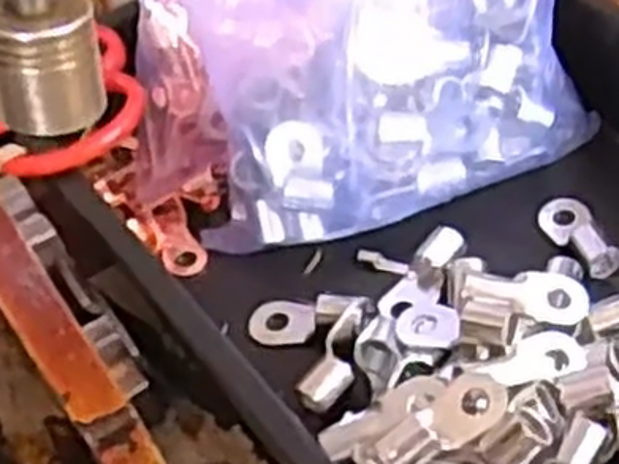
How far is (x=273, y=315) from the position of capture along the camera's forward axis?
47.2cm

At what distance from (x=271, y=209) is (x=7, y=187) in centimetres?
10.5

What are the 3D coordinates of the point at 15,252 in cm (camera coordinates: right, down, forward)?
(-8.4, 0.7, 34.2)

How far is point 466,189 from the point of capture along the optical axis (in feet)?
1.58

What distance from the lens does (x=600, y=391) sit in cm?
38.2

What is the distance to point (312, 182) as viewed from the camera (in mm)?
466

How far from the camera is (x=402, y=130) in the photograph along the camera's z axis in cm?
45.7

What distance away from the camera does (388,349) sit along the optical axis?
1.417 feet

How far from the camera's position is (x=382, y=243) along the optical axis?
1.591 ft

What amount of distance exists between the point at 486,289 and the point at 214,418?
117mm

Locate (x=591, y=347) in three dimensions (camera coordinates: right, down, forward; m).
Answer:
(0.110, 0.045, 0.413)

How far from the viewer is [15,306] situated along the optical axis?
0.34 meters

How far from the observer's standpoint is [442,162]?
475mm

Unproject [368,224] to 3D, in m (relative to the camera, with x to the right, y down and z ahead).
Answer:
(0.026, -0.003, 0.480)
